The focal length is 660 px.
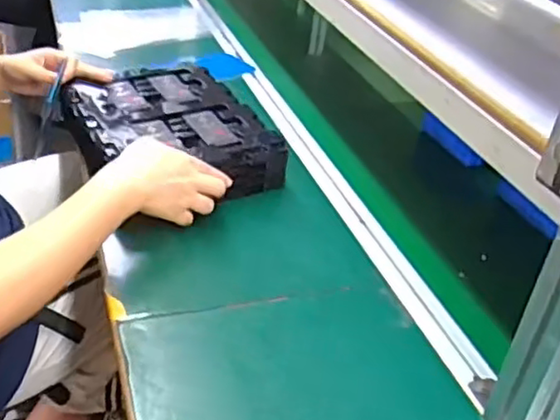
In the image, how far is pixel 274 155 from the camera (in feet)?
2.760

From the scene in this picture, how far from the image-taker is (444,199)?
1.039 meters

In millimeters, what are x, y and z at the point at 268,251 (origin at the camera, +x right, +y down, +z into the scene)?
(-14, 47, 767)

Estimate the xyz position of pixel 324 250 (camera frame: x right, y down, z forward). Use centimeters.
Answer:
(5.0, 4.5, 77.0)

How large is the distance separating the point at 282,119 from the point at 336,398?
526 mm

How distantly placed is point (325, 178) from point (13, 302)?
438 millimetres

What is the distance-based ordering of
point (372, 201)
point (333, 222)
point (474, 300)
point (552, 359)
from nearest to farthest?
point (552, 359) → point (474, 300) → point (333, 222) → point (372, 201)

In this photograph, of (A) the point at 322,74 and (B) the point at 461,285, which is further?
(A) the point at 322,74

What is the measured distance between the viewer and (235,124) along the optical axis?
2.854ft

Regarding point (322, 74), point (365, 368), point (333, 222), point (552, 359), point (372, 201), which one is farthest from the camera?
point (322, 74)

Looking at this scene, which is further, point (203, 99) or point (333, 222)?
point (203, 99)

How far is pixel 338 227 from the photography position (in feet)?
2.657

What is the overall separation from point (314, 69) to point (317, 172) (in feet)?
2.583

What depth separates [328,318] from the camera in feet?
2.250

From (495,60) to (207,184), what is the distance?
0.560 metres

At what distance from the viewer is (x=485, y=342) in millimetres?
694

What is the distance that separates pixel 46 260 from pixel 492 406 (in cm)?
42.9

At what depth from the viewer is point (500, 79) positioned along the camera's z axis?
1.053 m

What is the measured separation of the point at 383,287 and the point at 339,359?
0.395ft

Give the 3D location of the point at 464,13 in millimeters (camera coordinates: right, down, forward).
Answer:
(291, -312, 1055)

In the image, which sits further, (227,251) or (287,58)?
(287,58)

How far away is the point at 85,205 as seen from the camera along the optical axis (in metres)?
0.651

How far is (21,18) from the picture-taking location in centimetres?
207.8
